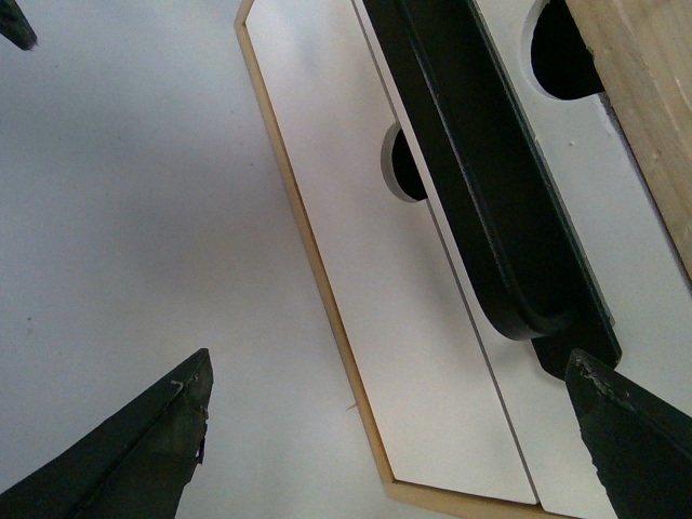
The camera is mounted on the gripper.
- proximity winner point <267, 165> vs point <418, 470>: point <418, 470>
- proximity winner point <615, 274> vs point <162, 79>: point <615, 274>
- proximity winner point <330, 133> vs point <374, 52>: point <374, 52>
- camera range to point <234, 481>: 228 millimetres
